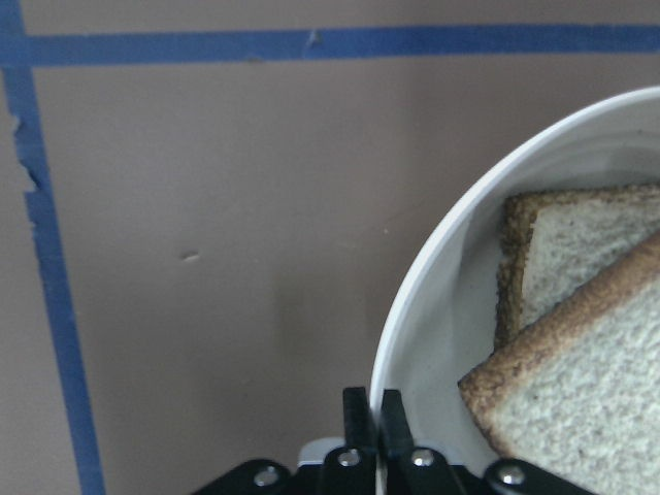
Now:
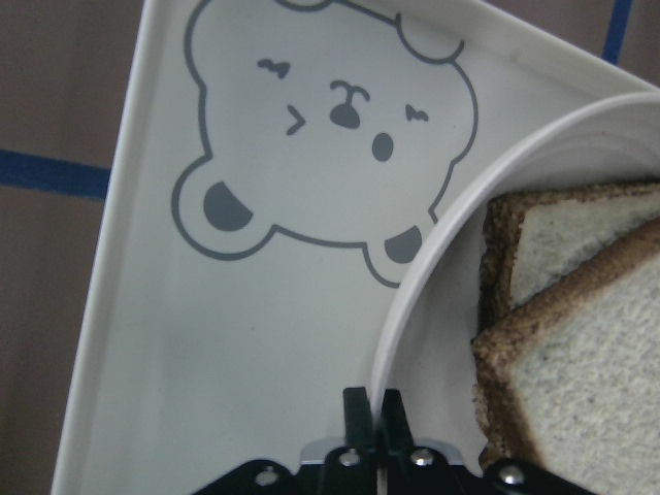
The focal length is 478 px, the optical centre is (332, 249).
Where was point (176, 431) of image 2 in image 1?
out of view
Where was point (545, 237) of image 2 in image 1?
moved
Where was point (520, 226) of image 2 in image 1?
moved
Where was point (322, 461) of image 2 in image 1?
on the gripper
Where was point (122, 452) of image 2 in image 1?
out of view
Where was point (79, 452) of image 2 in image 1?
out of view
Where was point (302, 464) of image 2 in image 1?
on the gripper
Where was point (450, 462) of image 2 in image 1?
on the gripper
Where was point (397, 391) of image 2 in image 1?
on the gripper
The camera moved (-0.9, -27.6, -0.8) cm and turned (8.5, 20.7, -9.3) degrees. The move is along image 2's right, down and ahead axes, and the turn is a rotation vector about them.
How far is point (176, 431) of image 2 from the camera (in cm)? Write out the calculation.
Same point in image 1: out of view, so can't triangulate
Depth: about 16.2 cm
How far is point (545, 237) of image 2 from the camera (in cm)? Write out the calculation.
Same point in image 1: it moved, so can't triangulate
Depth: about 16.6 cm
